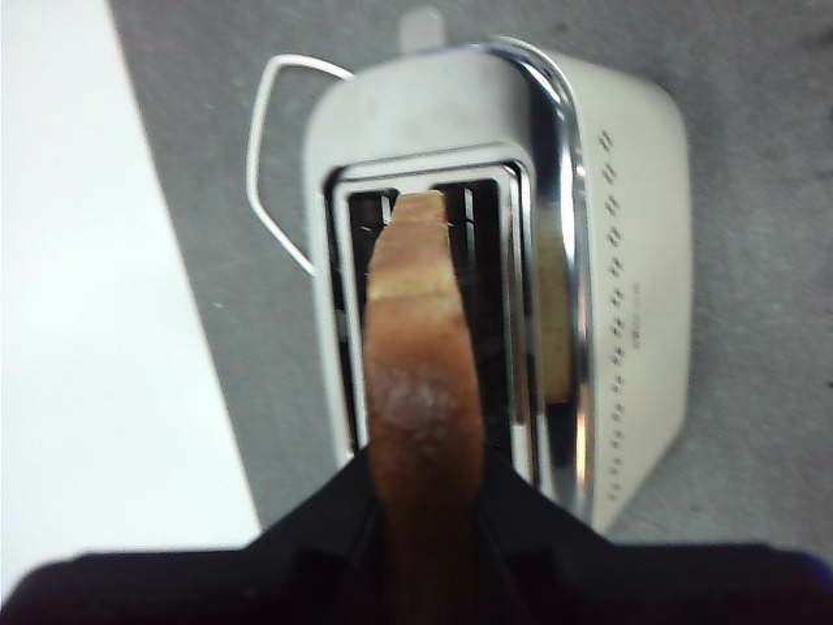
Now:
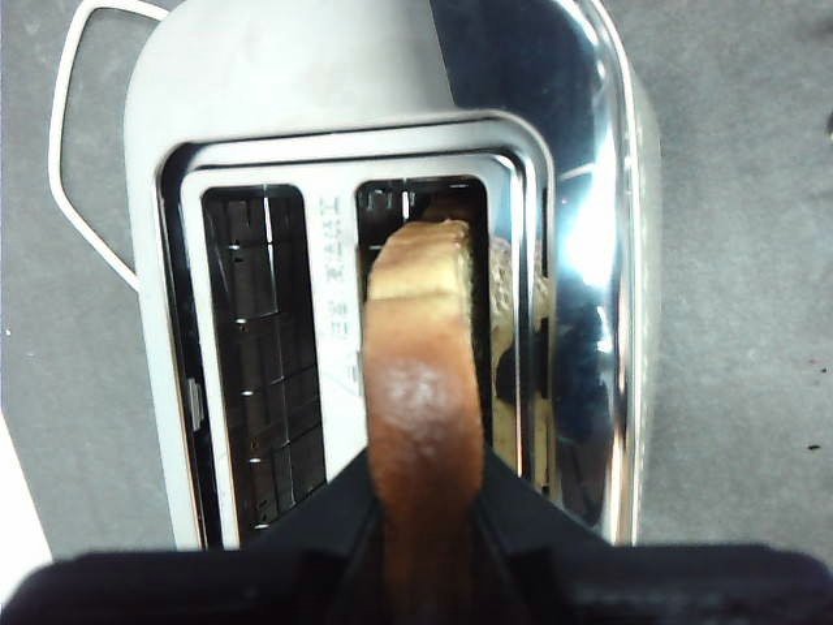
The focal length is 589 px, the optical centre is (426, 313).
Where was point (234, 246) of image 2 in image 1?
[367, 229]
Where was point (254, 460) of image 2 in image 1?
hidden
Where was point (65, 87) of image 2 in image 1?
[260, 126]
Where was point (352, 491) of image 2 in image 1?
on the gripper
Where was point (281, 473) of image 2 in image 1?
hidden
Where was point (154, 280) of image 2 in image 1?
[320, 249]
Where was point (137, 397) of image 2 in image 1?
[307, 352]
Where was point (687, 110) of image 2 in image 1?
[715, 110]
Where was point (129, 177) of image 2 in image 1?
[307, 187]
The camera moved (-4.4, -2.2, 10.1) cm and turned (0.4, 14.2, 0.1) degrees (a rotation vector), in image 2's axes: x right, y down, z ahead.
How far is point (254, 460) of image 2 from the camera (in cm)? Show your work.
Same point in image 1: hidden, so can't triangulate
Depth by eye ~ 20.9 cm
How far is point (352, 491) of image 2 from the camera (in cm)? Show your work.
Same point in image 1: it moves with the camera, so can't triangulate
Depth by eye ~ 9.5 cm
